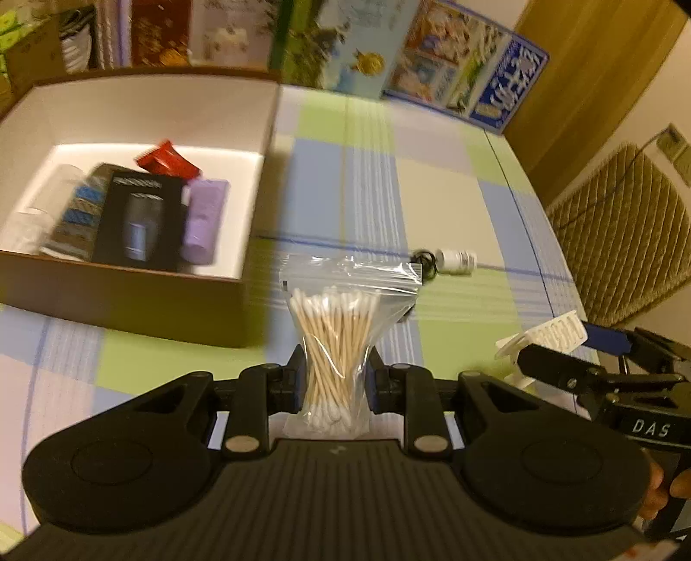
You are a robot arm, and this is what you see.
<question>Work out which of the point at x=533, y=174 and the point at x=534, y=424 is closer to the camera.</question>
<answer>The point at x=534, y=424.</answer>
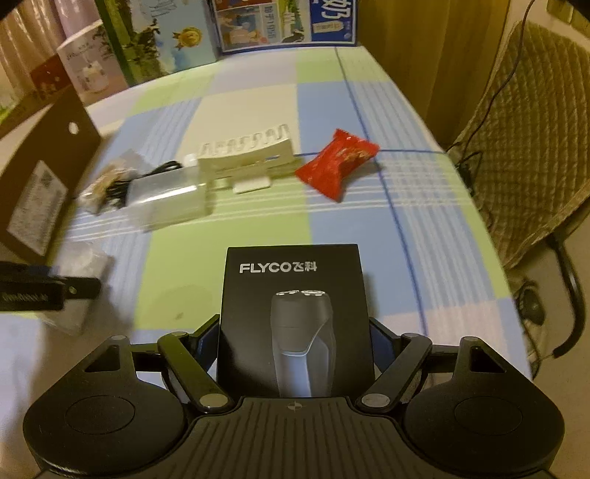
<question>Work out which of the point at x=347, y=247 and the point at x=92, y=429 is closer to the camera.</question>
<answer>The point at x=92, y=429.</answer>
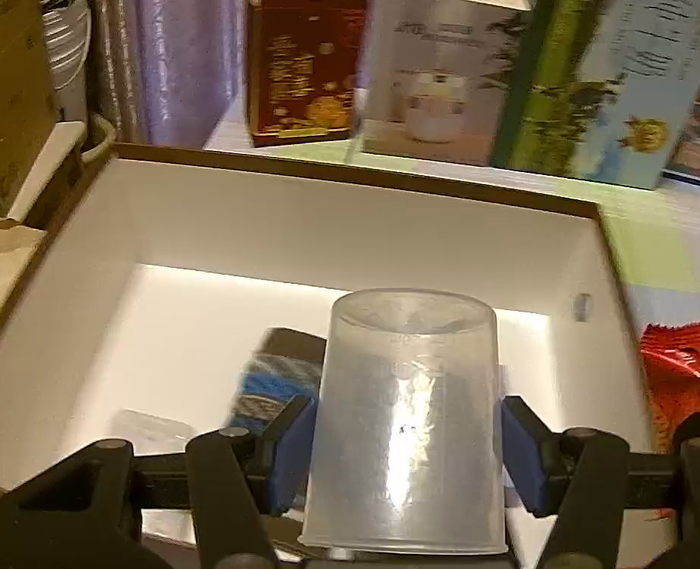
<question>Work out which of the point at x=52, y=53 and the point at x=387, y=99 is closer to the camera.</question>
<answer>The point at x=387, y=99.</answer>
